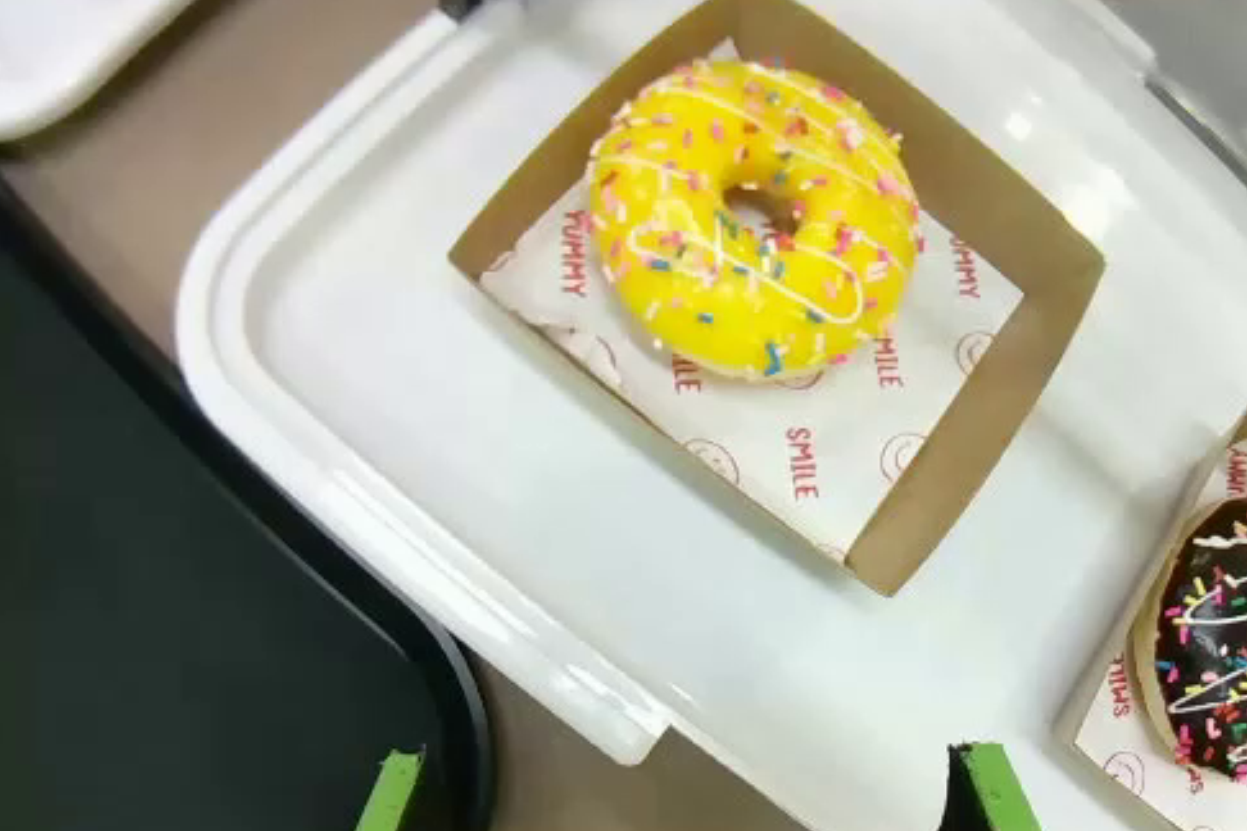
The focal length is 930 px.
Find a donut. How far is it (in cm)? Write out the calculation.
Pixel: (745, 301)
Edge pixels: (588, 220), (914, 220)
Span in the image = 914 - 588 = 326 px
Physical span ≈ 8.9 cm
Distance = focal length × physical span / span in the image = 930 × 8.9 / 326 = 25.4 cm
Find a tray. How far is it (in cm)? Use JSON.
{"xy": [329, 321], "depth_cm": 23.8}
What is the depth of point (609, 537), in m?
0.248
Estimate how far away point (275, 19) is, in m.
0.255
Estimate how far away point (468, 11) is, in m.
0.237
